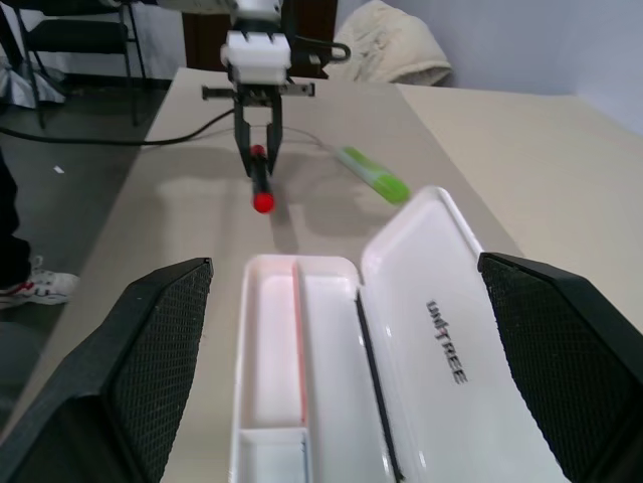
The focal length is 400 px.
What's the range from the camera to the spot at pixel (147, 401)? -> 0.064 m from the camera.
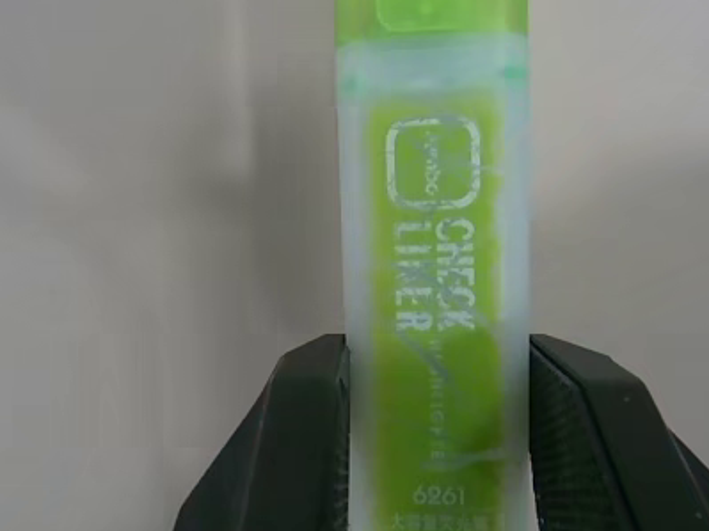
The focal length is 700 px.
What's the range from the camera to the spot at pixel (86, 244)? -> 0.137 m from the camera.
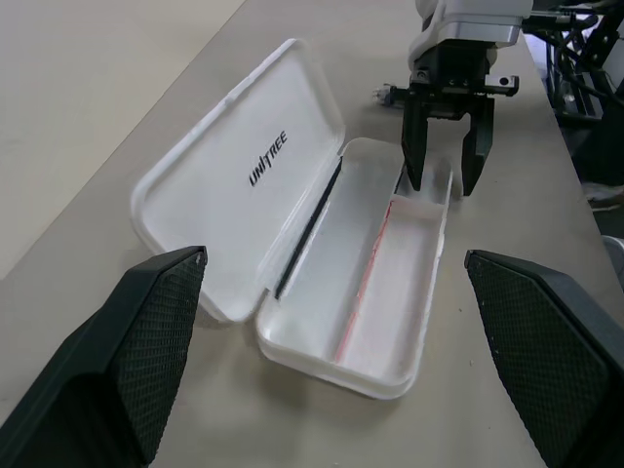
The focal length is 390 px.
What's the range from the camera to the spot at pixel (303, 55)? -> 0.287 m from the camera.
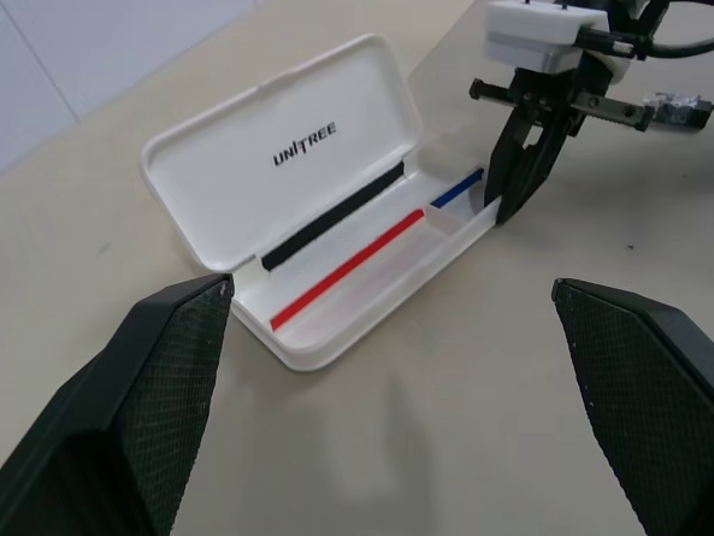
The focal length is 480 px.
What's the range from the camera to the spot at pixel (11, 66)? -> 0.522 m from the camera.
